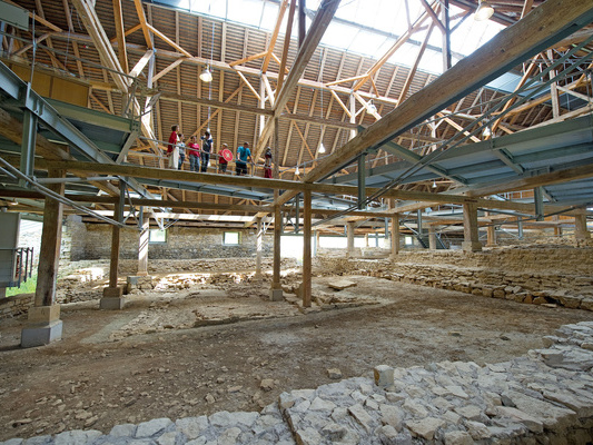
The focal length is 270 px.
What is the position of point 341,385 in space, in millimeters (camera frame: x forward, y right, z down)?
(3058, 507, 1851)

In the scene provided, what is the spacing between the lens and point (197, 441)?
233 centimetres

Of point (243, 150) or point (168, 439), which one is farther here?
point (243, 150)

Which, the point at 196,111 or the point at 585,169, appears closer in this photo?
the point at 585,169

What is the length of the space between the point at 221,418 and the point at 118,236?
318 inches

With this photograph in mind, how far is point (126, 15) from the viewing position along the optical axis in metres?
10.6

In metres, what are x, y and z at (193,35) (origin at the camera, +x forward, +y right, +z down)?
(11.98, -4.55, -8.25)

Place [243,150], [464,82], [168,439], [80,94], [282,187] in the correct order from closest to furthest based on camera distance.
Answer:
[168,439] → [464,82] → [80,94] → [282,187] → [243,150]

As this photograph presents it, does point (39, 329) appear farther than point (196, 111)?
No

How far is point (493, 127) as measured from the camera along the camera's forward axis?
14.0 meters

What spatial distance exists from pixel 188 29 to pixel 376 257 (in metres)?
15.6

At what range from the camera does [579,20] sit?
2.14 metres

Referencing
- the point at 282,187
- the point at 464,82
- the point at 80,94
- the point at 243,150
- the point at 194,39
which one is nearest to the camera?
the point at 464,82

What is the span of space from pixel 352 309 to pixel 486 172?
487cm

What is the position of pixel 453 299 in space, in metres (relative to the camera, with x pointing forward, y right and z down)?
(8.22, 4.82, 2.38)

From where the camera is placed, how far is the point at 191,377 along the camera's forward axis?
365cm

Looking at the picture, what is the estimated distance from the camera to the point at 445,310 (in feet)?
22.6

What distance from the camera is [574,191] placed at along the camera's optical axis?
801cm

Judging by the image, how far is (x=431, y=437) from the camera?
2258mm

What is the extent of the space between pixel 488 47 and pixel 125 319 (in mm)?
8926

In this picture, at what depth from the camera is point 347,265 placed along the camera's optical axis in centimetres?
1762

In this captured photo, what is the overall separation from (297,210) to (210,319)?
396cm

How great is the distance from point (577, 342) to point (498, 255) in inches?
251
